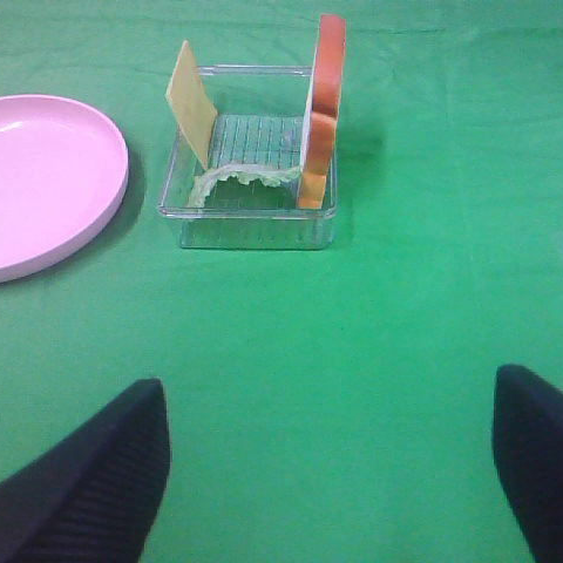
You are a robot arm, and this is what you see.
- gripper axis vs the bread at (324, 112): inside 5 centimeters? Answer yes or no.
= yes
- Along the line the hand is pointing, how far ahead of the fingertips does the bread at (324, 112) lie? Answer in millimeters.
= 322
